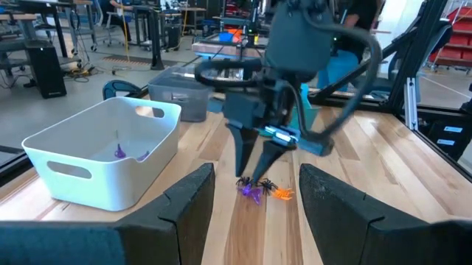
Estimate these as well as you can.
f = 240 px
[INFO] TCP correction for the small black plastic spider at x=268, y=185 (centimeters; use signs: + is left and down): (-3.6, 14.5)
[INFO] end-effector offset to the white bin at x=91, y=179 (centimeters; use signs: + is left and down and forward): (18.1, 8.7, 14.4)
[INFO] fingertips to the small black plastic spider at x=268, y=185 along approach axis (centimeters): 22.6
